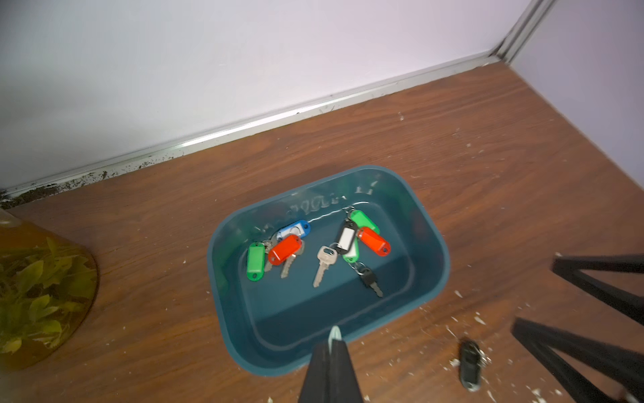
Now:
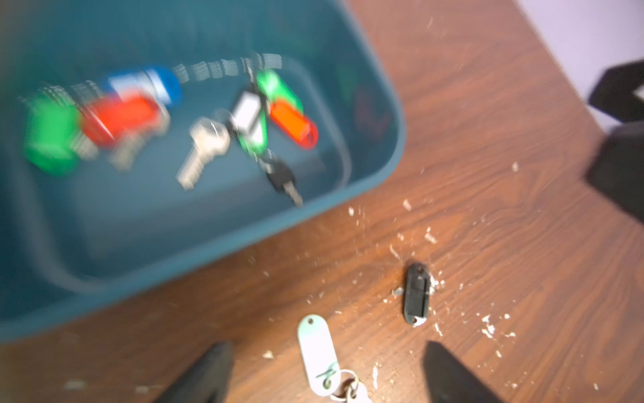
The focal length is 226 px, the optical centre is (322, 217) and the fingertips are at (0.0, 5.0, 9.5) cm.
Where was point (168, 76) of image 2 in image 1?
[305, 224]
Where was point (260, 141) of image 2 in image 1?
[354, 255]
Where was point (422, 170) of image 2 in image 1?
[469, 265]
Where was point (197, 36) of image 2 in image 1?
[321, 203]
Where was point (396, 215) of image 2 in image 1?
[450, 302]
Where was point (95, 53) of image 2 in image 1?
[276, 222]
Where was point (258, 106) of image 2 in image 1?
[353, 234]
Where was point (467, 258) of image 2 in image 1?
[514, 338]
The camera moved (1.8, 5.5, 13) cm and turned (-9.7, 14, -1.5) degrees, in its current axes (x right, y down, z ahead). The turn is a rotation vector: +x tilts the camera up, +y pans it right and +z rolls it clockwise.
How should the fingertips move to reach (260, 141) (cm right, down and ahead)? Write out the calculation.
Match in image 1: (354, 255)
Lens distortion: small, but non-square pixels can throw off triangulation
Depth by eye ≈ 18.4 cm
Right of the camera ≈ -5.1 cm
Down from the camera ≈ -5.7 cm
Offset = (right, down, depth) − fingertips = (-5.1, -5.7, 18.4) − (0.0, 5.0, 9.5) = (-5.1, -10.7, 8.9) cm
Between the fingers? no
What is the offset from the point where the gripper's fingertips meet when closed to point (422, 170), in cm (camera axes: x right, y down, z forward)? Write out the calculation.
Match in image 1: (469, 265)
Lens distortion: small, but non-square pixels can throw off triangulation
Depth by eye ≈ 23.6 cm
Right of the camera ≈ 10.5 cm
Down from the camera ≈ -4.6 cm
Offset = (right, down, depth) − fingertips = (10.5, -4.6, 23.6) − (0.0, 5.0, 9.5) = (10.5, -9.6, 14.1) cm
Between the fingers? no
